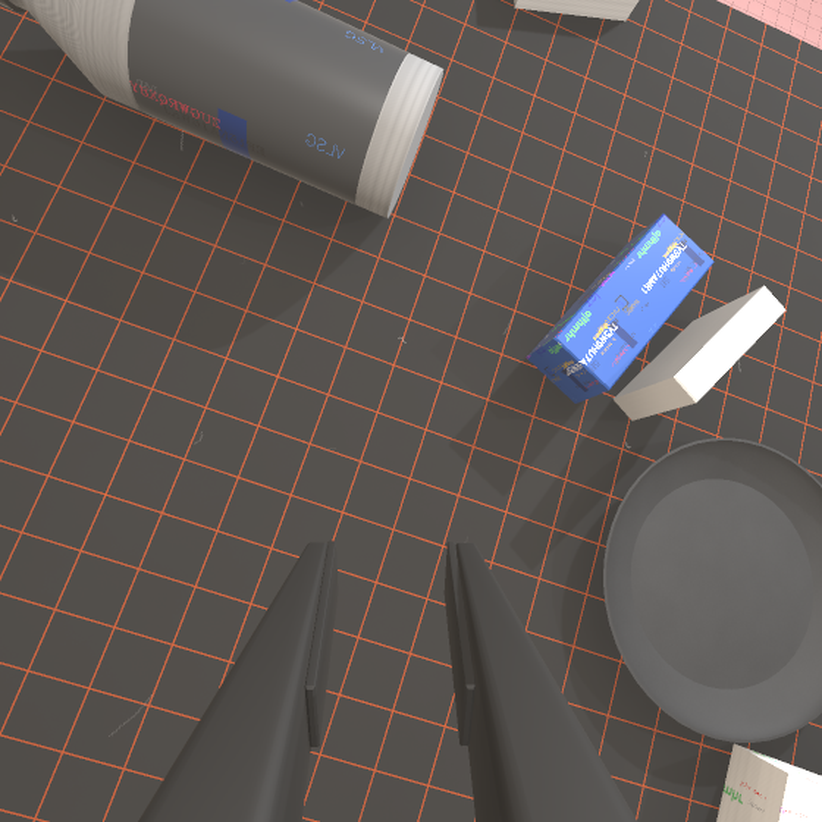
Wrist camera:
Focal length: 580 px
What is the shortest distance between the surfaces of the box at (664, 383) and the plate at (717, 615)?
Approx. 1.9 centimeters.
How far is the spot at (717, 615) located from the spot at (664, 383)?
Approx. 11.7 centimeters.
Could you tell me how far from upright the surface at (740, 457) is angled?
Approx. 61 degrees.
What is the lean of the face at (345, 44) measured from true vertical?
Approx. 78 degrees.
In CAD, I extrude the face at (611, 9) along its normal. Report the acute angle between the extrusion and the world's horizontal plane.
Approx. 0 degrees.
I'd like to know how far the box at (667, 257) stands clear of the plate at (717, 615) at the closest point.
Approx. 4.2 centimeters.
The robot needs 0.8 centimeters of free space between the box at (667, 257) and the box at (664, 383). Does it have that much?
Yes.
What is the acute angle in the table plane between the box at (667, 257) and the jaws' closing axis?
Approx. 48 degrees.
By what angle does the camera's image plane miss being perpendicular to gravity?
Approx. 14 degrees.
